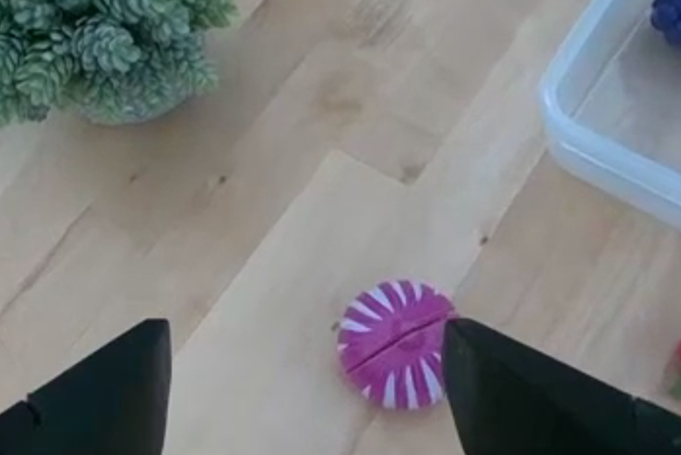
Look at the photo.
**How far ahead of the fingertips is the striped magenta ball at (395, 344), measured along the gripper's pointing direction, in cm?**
13.2 cm

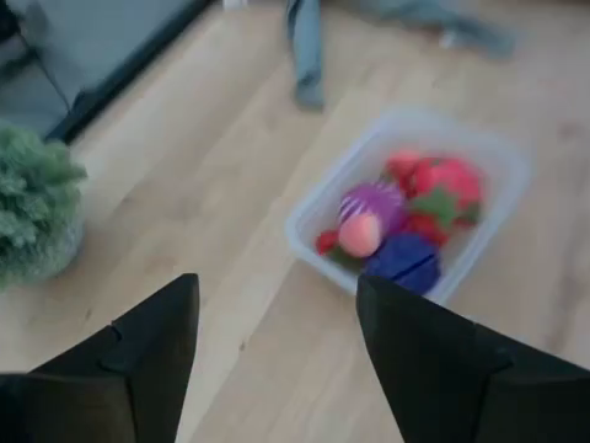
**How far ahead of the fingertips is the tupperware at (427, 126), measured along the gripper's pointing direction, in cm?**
24.9 cm

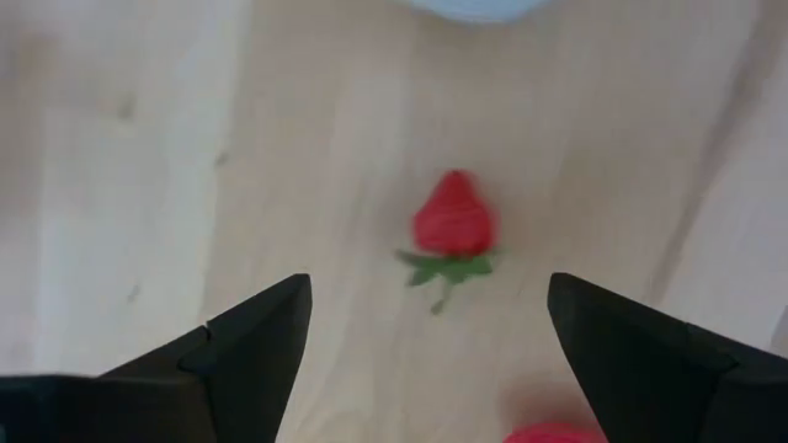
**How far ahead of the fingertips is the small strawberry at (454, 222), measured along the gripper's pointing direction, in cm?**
4.9 cm

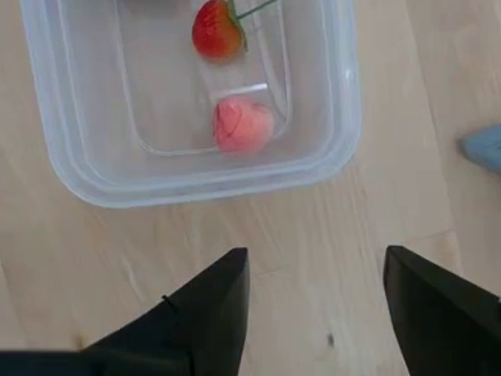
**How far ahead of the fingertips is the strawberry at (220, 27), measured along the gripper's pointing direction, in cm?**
10.7 cm

